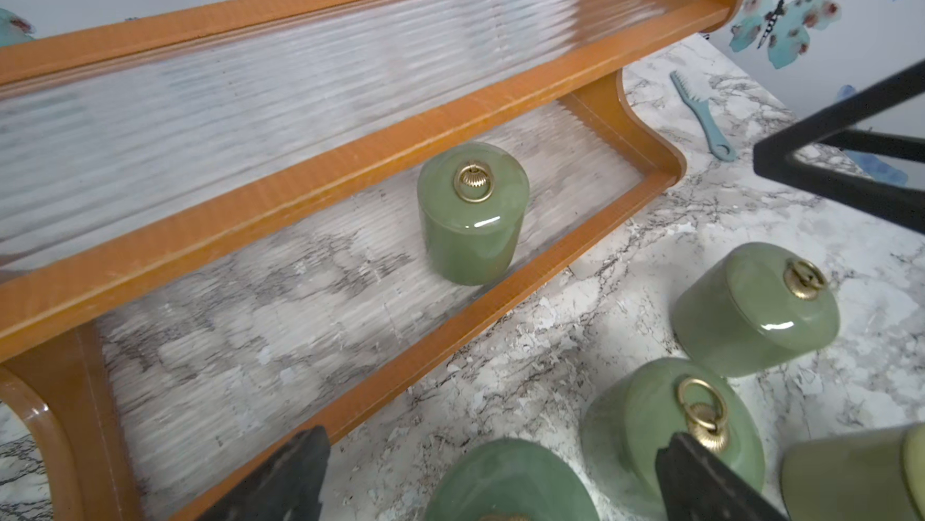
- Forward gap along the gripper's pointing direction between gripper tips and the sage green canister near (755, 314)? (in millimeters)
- 115 millimeters in the pointing direction.
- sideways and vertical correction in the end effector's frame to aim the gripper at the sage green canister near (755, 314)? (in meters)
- It's 0.165 meters right and 0.047 meters down.
